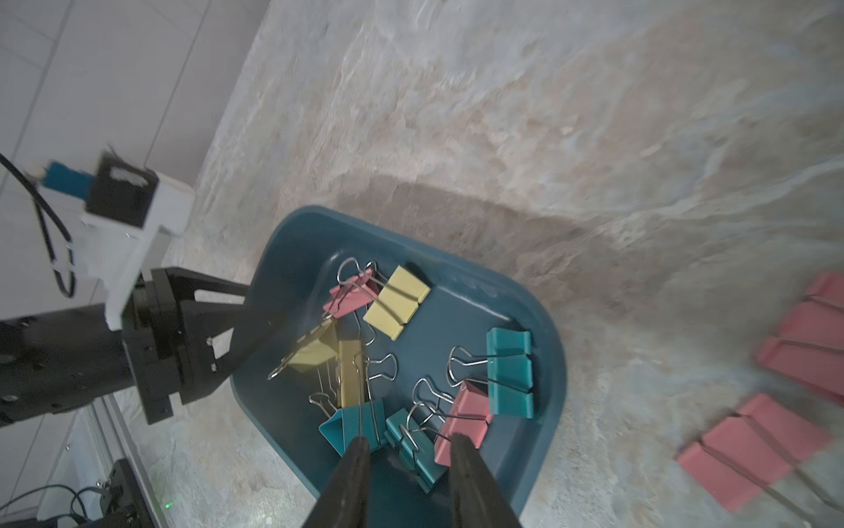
From the camera, how far is the pink clip located at (470, 402)? Measure in mm. Leave out the unit.

197

How far laterally do the gripper fingers have to travel to be aligned with the pink clip located at (470, 402)? Measure in mm.

39 to the right

Quick check: fingertips to the teal binder clip located at (508, 380), along the approach axis, how far? Measure in mm. Leave out the unit.

79

